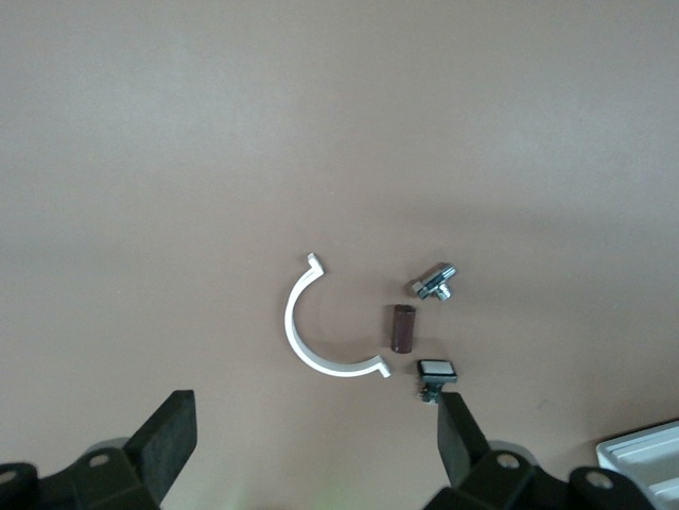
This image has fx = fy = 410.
**How far is the spot at (454, 167) from where the picture was taken?**
0.520 metres

**How much distance separates the camera from the brown cylinder? If something is missing from the image, reply can't see it.**
0.546 metres

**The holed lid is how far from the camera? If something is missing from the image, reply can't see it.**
can't see it

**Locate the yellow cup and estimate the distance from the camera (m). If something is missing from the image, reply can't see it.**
can't see it

